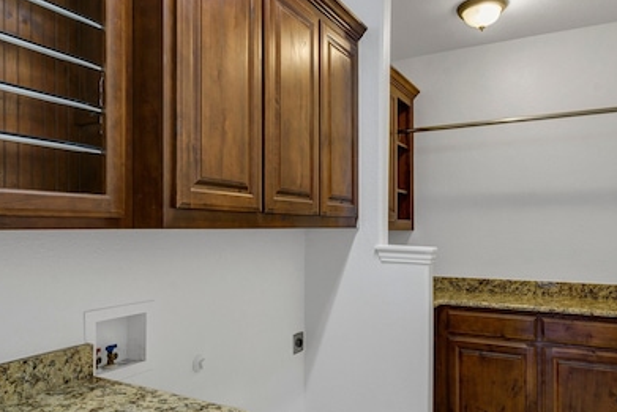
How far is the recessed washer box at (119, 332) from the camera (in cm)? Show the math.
Opposite edges: (119, 305), (119, 379)
Real size ≈ 25.7 cm
Apparent size = 379 - 305 = 74 px
Focal length ≈ 480 px
Distance = focal length × real size / apparent size = 480 × 25.7 / 74 = 166.7 cm
